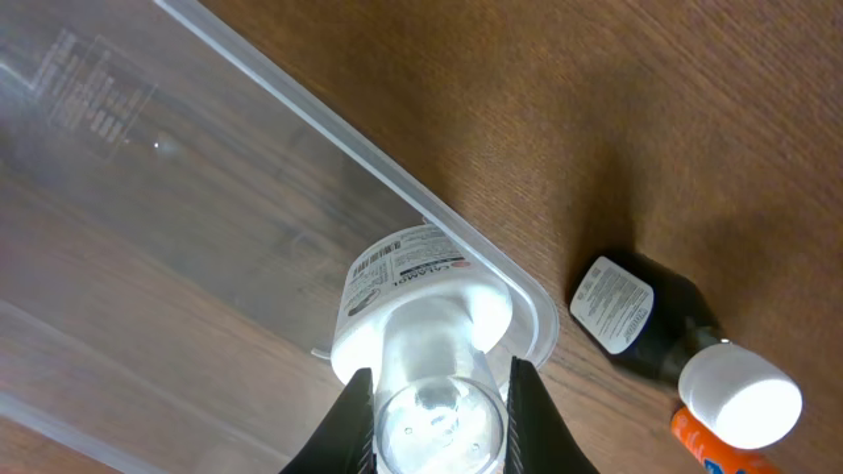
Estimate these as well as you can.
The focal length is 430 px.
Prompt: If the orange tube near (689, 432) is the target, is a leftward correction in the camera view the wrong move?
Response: yes

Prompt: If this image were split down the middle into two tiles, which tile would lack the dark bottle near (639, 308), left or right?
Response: left

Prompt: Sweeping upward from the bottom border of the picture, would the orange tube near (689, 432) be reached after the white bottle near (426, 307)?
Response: no

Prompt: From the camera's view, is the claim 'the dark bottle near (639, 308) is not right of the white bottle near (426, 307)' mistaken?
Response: yes

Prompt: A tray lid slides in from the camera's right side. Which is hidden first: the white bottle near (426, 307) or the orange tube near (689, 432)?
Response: the orange tube

